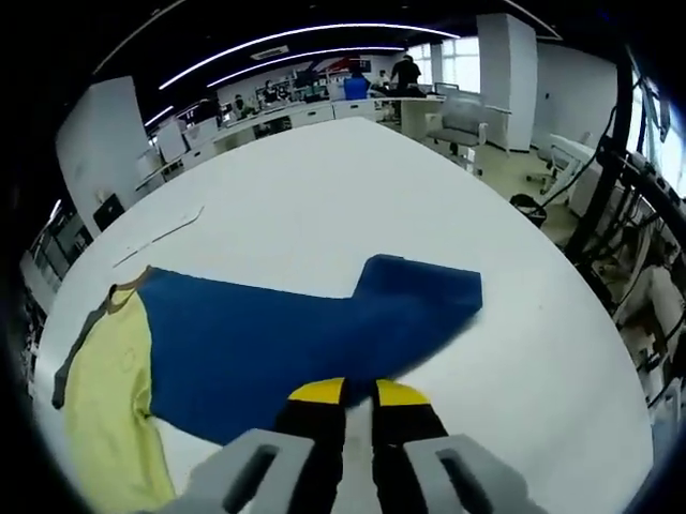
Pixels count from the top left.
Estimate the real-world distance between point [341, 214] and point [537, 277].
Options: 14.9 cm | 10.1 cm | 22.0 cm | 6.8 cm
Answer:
22.0 cm
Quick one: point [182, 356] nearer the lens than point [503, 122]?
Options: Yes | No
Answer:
Yes
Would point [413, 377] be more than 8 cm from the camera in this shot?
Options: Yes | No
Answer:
Yes
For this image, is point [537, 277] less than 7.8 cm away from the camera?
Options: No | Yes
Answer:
No
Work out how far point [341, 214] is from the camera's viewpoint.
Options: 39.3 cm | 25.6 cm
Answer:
25.6 cm
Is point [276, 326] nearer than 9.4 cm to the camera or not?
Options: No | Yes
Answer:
No
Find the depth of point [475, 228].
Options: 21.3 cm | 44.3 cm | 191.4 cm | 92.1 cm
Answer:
21.3 cm
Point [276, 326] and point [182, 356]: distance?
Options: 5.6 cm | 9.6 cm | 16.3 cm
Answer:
9.6 cm
